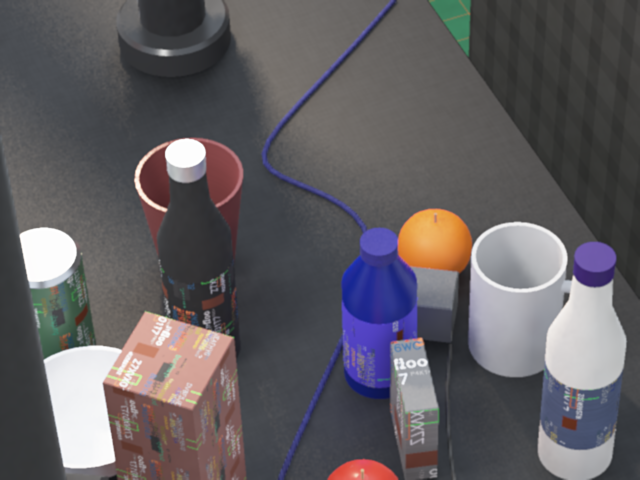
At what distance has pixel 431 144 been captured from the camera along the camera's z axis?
1904mm

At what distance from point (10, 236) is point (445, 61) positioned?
84.1cm

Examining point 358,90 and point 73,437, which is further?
point 358,90

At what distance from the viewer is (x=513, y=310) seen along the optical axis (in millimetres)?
1649

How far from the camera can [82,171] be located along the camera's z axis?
189.2 centimetres

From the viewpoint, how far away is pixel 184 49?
1954 millimetres

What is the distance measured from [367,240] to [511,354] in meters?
0.18

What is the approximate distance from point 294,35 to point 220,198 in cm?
28.8

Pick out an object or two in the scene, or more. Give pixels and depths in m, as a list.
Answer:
- bottle (376, 312): 1.618 m

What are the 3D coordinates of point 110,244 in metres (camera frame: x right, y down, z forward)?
(-0.187, 0.004, 1.827)

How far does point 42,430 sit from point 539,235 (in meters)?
0.51

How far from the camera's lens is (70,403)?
1.69 meters

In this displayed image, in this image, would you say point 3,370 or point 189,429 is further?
point 189,429

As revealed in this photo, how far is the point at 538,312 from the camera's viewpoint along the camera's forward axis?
65.13 inches

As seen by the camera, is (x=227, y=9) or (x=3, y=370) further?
(x=227, y=9)

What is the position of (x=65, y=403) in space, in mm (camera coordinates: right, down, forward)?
(-210, 135, 1686)

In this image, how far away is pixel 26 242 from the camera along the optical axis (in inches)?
65.47

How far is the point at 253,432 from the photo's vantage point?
167.7 cm
